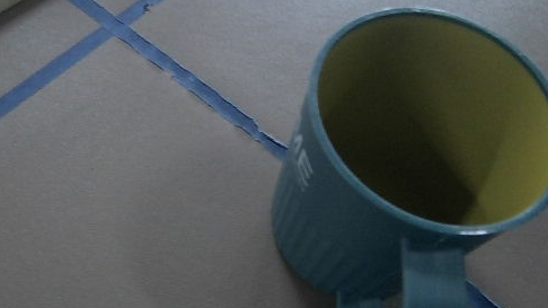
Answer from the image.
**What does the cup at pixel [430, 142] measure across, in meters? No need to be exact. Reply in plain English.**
Edge to edge, the cup at pixel [430, 142] spans 0.06 meters.

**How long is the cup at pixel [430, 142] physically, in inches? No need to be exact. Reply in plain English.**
The true length of the cup at pixel [430, 142], not its pixel size, is 5 inches.

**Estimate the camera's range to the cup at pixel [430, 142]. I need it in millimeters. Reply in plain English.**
From where the picture was taken, the cup at pixel [430, 142] is about 220 millimeters away.

